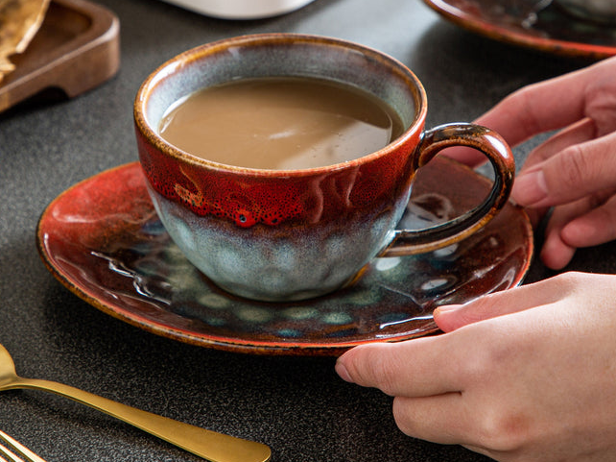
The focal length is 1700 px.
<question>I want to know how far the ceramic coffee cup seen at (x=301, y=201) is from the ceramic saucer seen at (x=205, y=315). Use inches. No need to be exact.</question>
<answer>~2 in</answer>
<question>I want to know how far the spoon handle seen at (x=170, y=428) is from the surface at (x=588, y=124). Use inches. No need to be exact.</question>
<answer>~8 in</answer>
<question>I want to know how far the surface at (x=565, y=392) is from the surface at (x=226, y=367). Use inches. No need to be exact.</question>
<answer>~5 in</answer>
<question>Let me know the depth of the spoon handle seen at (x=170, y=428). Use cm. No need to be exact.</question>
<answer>~51 cm</answer>
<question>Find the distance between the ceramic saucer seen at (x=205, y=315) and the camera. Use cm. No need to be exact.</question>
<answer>~54 cm</answer>
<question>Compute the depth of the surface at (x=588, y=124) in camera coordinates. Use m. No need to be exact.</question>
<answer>~0.63 m</answer>
